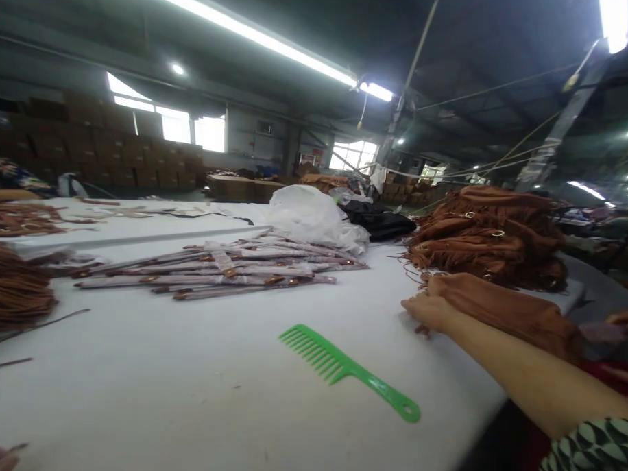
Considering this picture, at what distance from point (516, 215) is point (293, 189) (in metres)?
0.844

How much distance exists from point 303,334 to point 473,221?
84.6cm

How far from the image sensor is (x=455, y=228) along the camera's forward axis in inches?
33.96

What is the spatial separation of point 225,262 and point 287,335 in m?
0.305

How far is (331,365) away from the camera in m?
0.340

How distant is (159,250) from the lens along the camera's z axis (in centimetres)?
65.4

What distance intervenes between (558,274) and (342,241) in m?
0.786

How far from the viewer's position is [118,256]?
1.962 ft

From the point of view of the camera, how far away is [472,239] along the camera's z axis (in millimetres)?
788

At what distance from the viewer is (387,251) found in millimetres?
941

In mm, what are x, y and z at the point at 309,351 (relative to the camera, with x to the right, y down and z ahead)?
(-6, 262, 364)

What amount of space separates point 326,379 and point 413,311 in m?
0.231

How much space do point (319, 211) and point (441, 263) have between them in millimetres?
532

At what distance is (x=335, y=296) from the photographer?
55.9 centimetres

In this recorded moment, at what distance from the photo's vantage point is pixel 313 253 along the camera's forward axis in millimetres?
746

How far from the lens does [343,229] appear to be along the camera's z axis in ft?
2.762

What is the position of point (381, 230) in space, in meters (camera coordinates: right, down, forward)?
(0.343, -0.032, 1.081)

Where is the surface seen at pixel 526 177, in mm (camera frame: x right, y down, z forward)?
(1041, -379, 1016)
